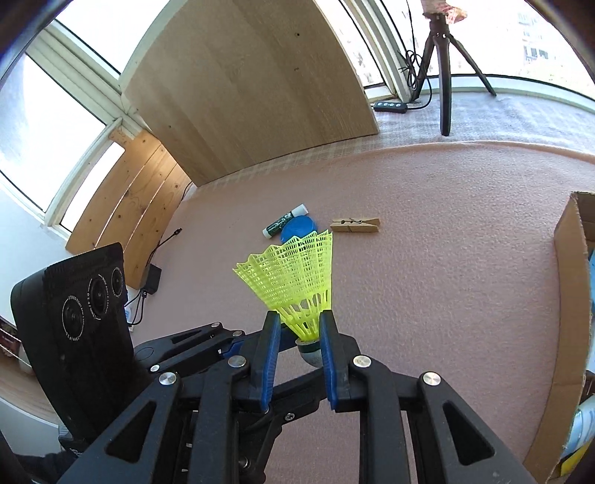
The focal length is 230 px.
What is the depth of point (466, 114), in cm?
24.4
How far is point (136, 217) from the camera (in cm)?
56.2
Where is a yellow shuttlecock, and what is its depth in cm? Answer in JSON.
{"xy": [290, 276], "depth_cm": 13.3}
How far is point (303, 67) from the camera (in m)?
0.267
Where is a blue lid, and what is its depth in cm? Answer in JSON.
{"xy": [300, 226], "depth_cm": 29.6}
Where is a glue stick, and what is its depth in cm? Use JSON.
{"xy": [275, 227], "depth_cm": 32.1}
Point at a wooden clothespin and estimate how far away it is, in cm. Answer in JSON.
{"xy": [348, 224], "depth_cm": 25.8}
